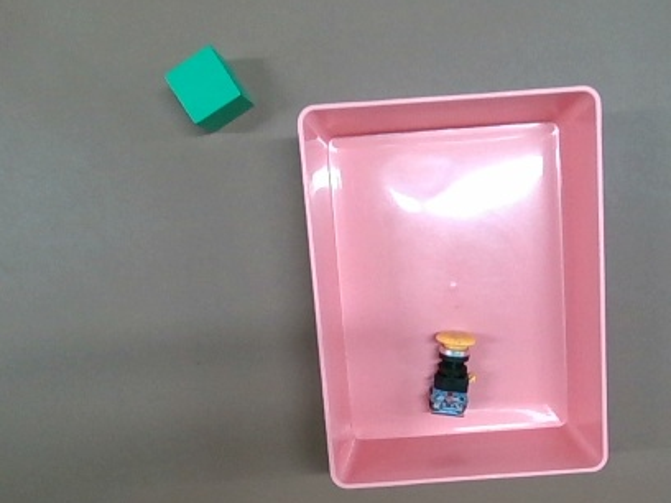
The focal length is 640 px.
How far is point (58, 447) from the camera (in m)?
0.653
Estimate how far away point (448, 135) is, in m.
0.597
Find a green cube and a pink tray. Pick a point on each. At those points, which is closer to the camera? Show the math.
Green cube: pixel (204, 84), depth ≈ 54.4 cm
Pink tray: pixel (453, 207), depth ≈ 60.9 cm
Compare the depths: 54.4 < 60.9
Closer to the camera: green cube
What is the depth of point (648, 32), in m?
0.581
